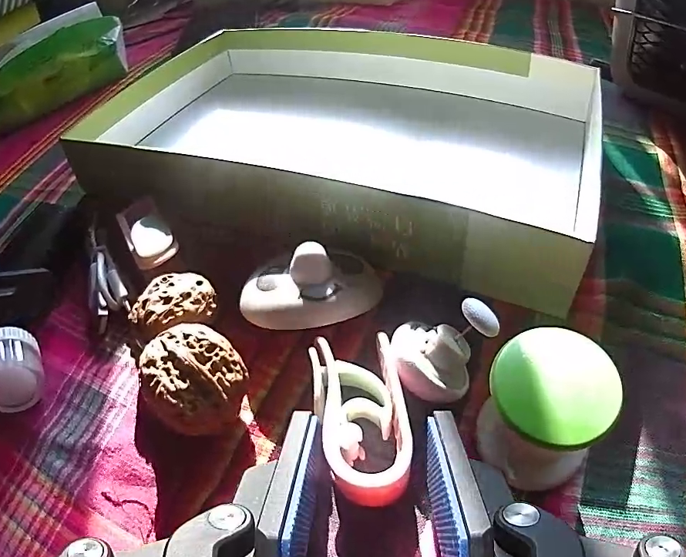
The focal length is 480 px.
A straight line from the surface at column 119, row 314 to the surface at column 9, row 164 would be 0.228 metres long.
The camera depth at the surface at column 580, row 8 is 0.425 metres.
From the look of it, the surface at column 243, row 548 is 0.072 metres from the camera.
The direct distance between the surface at column 456, row 336 and the surface at column 243, row 548 works out to 0.084 metres.
The depth of the surface at column 456, row 336 is 0.132 metres.
The z-distance from the camera to the surface at column 485, row 279 is 0.149 metres.
